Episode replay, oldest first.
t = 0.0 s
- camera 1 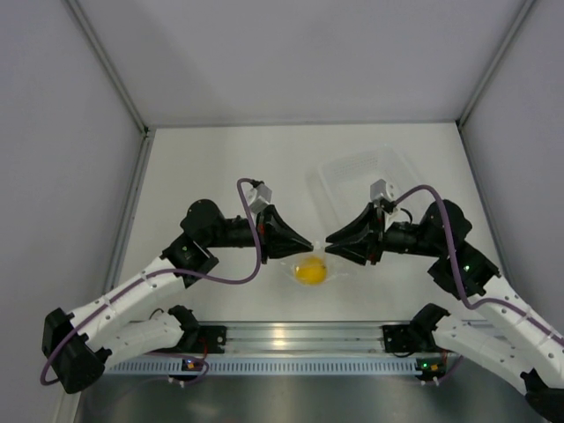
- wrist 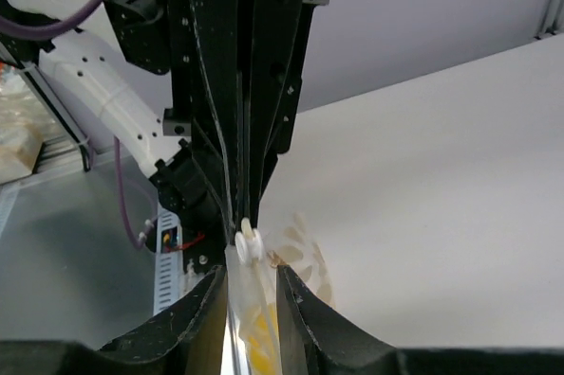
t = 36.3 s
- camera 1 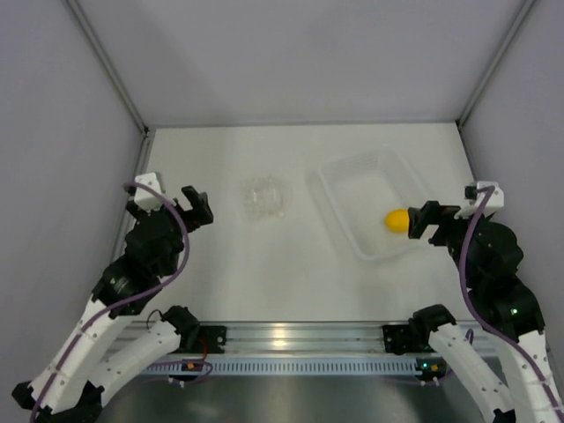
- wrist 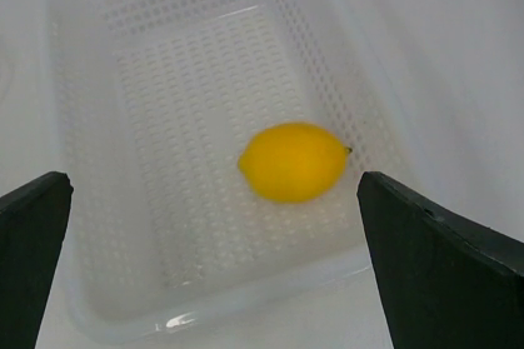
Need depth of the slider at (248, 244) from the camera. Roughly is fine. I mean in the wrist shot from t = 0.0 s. 7 in
